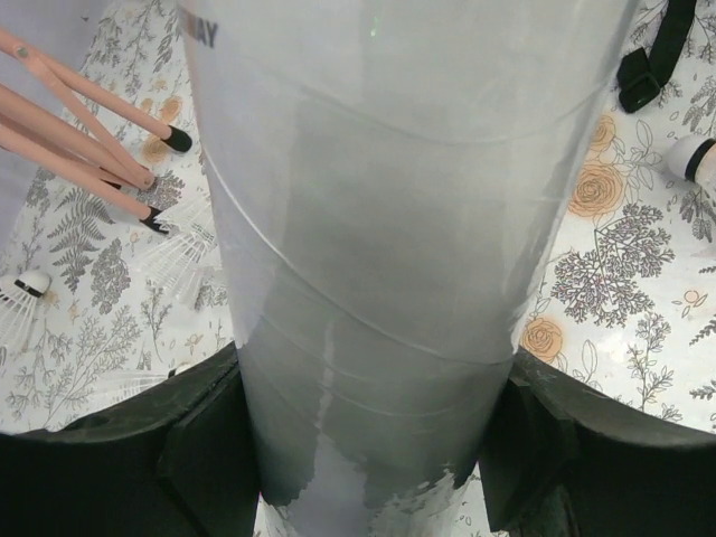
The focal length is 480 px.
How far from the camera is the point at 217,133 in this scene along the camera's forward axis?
0.203ft

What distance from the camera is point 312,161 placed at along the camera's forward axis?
0.06 metres

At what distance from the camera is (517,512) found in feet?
0.29

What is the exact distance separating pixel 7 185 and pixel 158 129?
25.8cm

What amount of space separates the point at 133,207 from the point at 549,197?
432 millimetres

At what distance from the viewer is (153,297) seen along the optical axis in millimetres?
452

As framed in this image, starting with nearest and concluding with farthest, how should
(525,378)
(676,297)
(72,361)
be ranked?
(525,378) → (676,297) → (72,361)

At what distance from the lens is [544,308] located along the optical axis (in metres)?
0.30

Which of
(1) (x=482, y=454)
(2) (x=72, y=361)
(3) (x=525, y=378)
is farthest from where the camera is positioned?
(2) (x=72, y=361)

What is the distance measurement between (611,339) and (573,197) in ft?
0.32

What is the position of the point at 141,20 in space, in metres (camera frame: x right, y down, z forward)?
(-0.249, -0.286, 0.570)

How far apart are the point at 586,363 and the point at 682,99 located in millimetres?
183

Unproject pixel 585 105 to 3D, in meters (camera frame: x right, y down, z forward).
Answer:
(0.027, -0.020, 0.056)

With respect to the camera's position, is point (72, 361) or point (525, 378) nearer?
point (525, 378)

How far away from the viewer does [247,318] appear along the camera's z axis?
0.259 feet

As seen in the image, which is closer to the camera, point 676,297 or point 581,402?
point 581,402

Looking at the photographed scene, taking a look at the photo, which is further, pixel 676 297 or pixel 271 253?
pixel 676 297

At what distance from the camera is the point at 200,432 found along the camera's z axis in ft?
0.27

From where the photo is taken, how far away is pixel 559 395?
0.268ft

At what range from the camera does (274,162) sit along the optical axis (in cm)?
5.8

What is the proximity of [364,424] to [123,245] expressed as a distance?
47.0 cm

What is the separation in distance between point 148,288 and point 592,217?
383mm

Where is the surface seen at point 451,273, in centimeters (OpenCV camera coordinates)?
(1.2, 0.1, 6.3)
